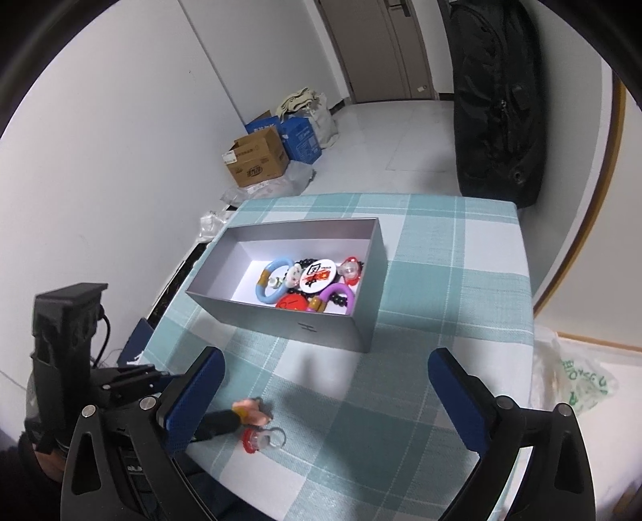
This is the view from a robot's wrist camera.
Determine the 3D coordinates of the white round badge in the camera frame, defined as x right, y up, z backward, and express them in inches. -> (-0.3, 0.2, -9.6)
